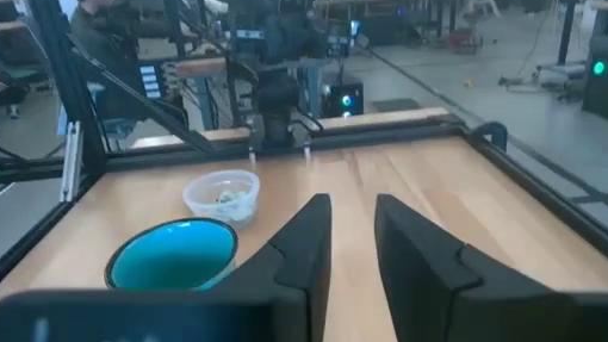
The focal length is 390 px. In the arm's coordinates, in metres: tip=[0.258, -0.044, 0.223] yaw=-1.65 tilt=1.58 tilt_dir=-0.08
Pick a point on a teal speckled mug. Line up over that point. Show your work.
Teal speckled mug: pixel (171, 250)
Where the gripper would land: below the picture
Gap right in the picture ≈ -0.167 m
Gap up in the picture ≈ 0.232 m
Picture right, in the arm's axes = (cos(yaw), sin(yaw)) = (cos(-1.65), sin(-1.65)) = (-0.079, -0.997)
Picture up, in the arm's axes = (-sin(yaw), cos(yaw)) = (0.997, -0.079)
Move = gap right × picture right + gap up × picture up = -0.167 × (-0.079, -0.997) + 0.232 × (0.997, -0.079) = (0.244, 0.148) m
Target = tip + move = (0.258, -0.044) + (0.244, 0.148) = (0.502, 0.104) m
Distance to move = √(0.244² + 0.148²) = 0.285 m
Lined up already (within 0.02 m)? 0.285 ≥ 0.02, so no
